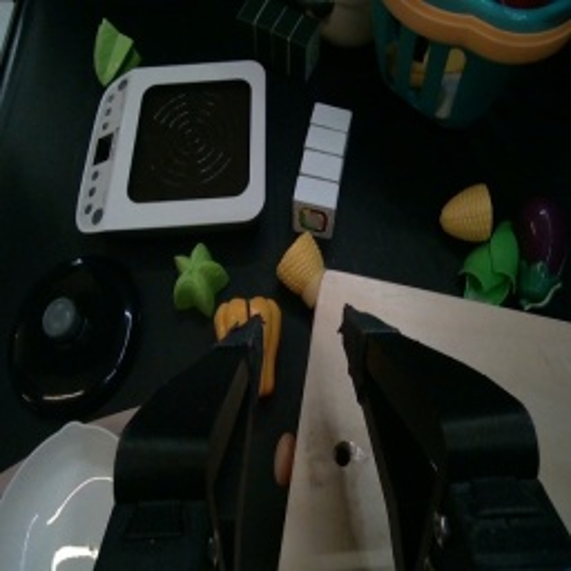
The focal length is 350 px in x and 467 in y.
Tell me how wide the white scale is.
7.0 inches
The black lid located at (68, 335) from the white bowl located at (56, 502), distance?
3.6 inches
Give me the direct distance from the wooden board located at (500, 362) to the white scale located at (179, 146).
11.4 inches
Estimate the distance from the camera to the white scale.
13.0 inches
